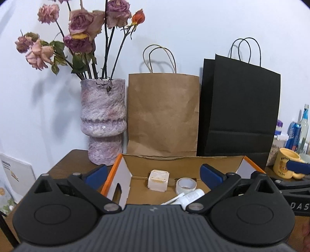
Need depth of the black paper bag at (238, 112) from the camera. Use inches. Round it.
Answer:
That's 13in.
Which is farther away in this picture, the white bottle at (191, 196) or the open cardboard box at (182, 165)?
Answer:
The open cardboard box is deeper.
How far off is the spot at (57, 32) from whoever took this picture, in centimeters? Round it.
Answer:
37cm, roughly.
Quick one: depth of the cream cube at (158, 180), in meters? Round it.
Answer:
0.30m.
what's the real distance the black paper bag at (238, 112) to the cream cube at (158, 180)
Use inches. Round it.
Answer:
About 11in.
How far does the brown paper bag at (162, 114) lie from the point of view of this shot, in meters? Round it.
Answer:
About 0.39m from the camera.
